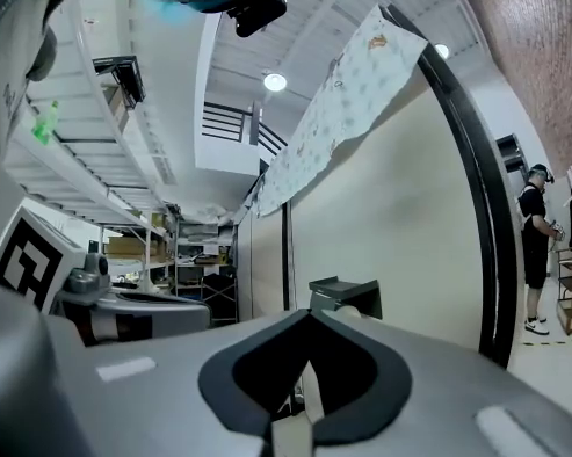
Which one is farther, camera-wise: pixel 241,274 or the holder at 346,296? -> pixel 241,274
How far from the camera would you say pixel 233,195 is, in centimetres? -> about 344.9 centimetres
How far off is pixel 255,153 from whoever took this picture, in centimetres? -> about 292.0 centimetres
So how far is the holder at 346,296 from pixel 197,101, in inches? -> about 86.2 inches
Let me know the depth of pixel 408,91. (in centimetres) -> about 24.7 centimetres
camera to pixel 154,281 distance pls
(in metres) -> about 2.319 metres
